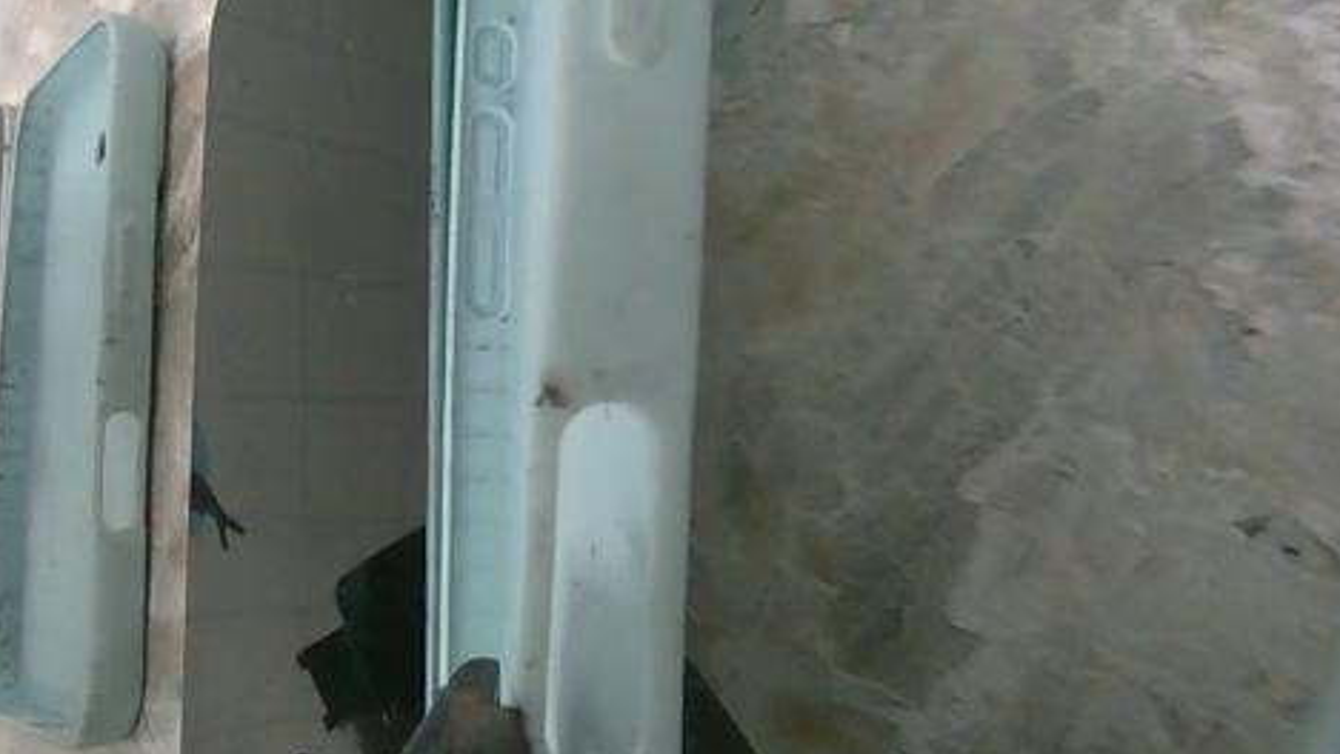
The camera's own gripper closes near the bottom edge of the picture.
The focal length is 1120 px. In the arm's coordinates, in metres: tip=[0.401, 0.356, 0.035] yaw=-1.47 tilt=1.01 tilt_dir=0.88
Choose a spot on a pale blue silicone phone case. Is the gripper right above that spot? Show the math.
Pale blue silicone phone case: at (584, 138)
Spot straight below the gripper: (752, 692)
Gap right in the picture ≈ 0.026 m, after correcting for the viewing angle (in raw pixels, the point is left of the landing spot)
Gap up in the picture ≈ 0.040 m
Picture right, in the arm's axes = (cos(yaw), sin(yaw)) = (cos(-1.47), sin(-1.47)) = (0.101, -0.995)
Picture up, in the arm's axes = (-sin(yaw), cos(yaw)) = (0.995, 0.101)
Move = gap right · picture right + gap up · picture up = 0.026 · (0.101, -0.995) + 0.040 · (0.995, 0.101) = (0.042, -0.022) m
Goal = tip + move = (0.401, 0.356) + (0.042, -0.022) = (0.443, 0.334) m
Length of the move = √(0.042² + (-0.022)²) = 0.047 m
Lined up (within 0.02 m)? 0.047 ≥ 0.02, so no
